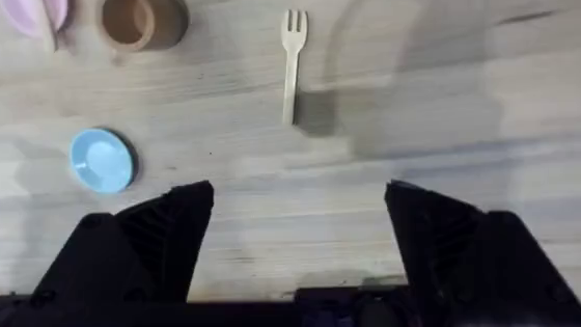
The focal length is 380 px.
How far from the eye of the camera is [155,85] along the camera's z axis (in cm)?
41.6

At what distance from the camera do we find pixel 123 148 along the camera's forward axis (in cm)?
43.6

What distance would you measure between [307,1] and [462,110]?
0.18 meters

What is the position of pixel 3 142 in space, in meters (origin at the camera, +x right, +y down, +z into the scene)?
(-0.356, -0.026, 0.475)

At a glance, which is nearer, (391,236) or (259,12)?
(259,12)

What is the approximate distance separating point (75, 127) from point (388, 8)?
1.221ft

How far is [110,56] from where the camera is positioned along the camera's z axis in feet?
1.36

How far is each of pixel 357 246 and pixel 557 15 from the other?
0.29 m

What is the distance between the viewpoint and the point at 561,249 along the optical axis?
0.39 m

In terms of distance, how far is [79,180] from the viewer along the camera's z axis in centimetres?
47.3

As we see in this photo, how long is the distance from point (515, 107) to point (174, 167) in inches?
14.31

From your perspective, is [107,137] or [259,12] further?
[107,137]

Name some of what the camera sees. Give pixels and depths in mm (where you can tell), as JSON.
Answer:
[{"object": "tan container", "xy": [137, 16]}, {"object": "wooden fork", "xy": [292, 59], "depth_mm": 377}, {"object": "light-blue plate", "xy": [104, 160], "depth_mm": 452}]

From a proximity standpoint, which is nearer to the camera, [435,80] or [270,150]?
[435,80]

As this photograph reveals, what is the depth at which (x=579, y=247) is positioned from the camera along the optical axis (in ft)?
1.28

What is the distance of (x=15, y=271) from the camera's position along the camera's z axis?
1.784 ft

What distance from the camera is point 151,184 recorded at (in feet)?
1.50

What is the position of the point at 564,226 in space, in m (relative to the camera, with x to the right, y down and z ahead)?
(0.282, 0.065, 0.385)
